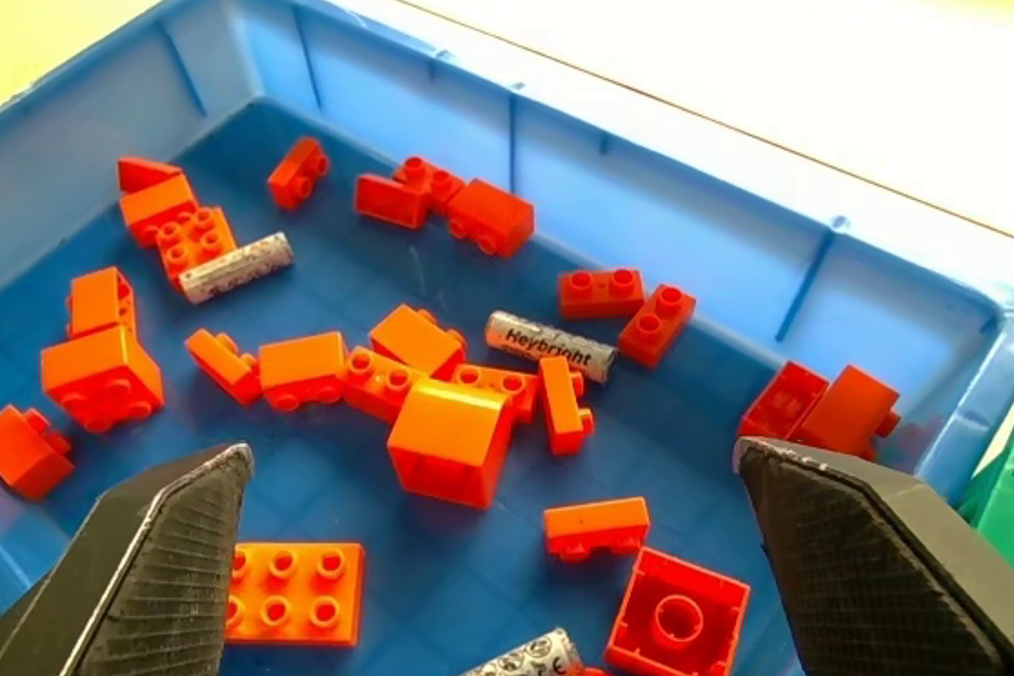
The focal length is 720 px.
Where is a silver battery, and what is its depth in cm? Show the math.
Position in the image: (515, 335)
Endpoints: (486, 325), (609, 365)
Apparent size = √((609 - 486)² + (365 - 325)²) = 129 px
Real size ≈ 4.6 cm
Depth = focal length × real size / apparent size = 720 × 4.6 / 129 = 25.7 cm
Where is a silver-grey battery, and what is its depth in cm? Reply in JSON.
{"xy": [544, 662], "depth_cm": 19.6}
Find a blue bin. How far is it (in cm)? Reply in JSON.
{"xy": [244, 66], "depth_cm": 34.8}
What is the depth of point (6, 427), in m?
0.258
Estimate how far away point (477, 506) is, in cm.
23.5
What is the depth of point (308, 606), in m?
0.216
